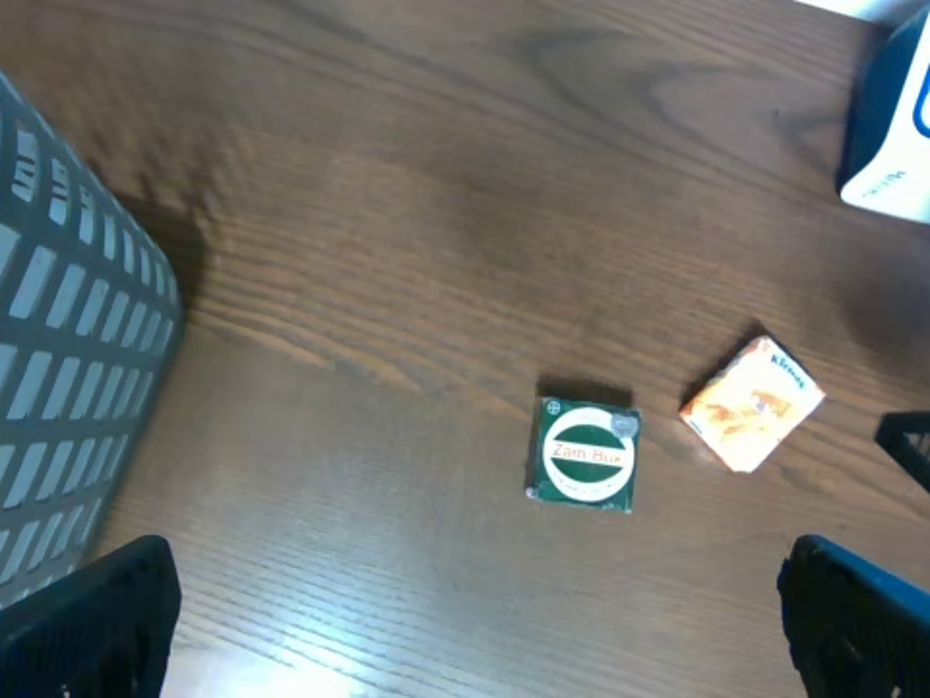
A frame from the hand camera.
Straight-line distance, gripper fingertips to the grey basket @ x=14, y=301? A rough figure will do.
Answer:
0.19 metres
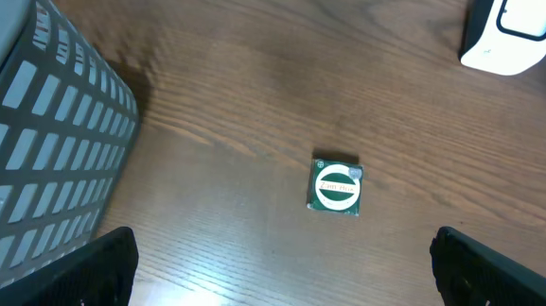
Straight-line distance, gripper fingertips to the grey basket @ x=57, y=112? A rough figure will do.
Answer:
0.19 metres
